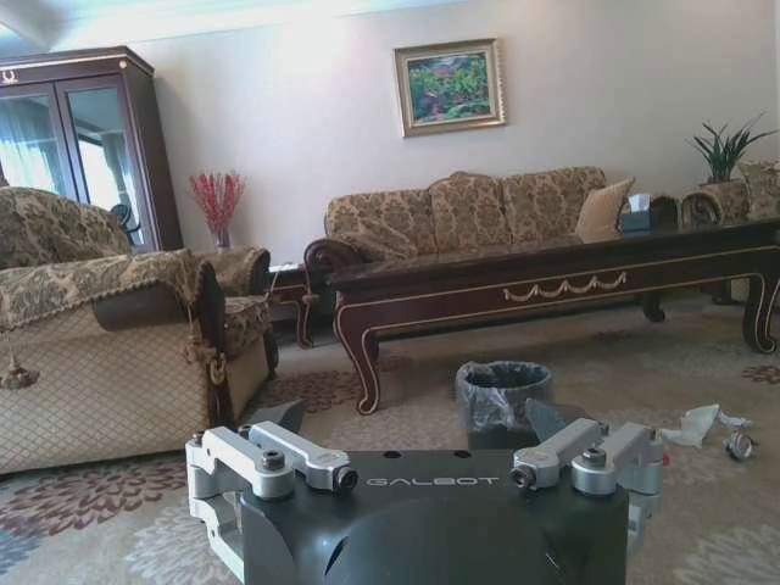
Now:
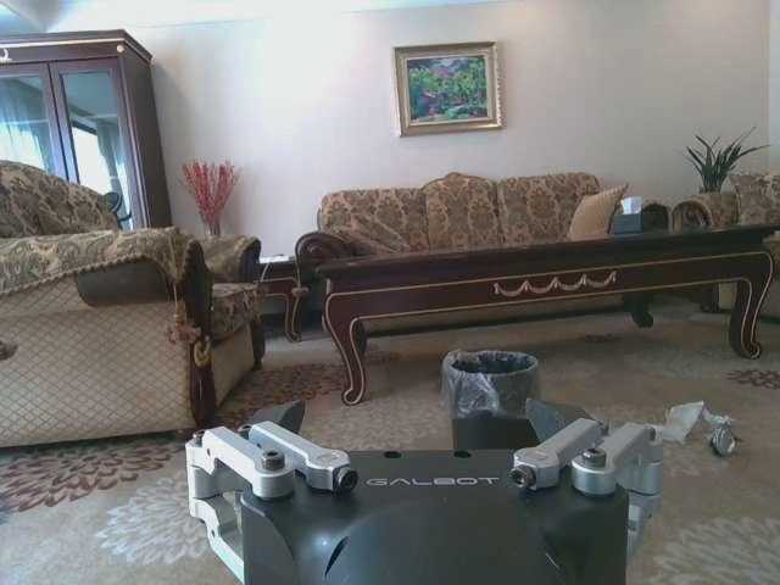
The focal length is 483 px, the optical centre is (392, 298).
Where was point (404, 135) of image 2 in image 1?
[407, 137]
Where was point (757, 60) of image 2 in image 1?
[764, 43]
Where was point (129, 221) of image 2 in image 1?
[139, 232]
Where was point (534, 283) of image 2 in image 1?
[544, 287]
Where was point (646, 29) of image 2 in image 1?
[648, 18]
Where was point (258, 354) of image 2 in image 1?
[272, 363]
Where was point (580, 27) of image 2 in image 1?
[581, 19]
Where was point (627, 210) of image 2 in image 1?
[635, 207]
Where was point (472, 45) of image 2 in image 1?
[472, 43]
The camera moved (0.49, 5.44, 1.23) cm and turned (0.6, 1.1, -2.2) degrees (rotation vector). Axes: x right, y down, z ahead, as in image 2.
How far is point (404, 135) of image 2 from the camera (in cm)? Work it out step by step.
In image 1: (407, 137)
Lens distortion: small
Corrected for the turn = (407, 137) rotated by (-0.6, -1.1, 2.2) degrees = (404, 143)
Parallax in y = 143 - 135 = 8 px, too small to triangulate
Depth by eye ≈ 371.8 cm
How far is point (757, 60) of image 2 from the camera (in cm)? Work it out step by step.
In image 1: (764, 43)
Lens distortion: small
Corrected for the turn = (764, 43) rotated by (-0.6, -1.1, 2.2) degrees = (757, 67)
Parallax in y = 67 - 60 = 7 px, too small to triangulate
Depth by eye ≈ 382.1 cm
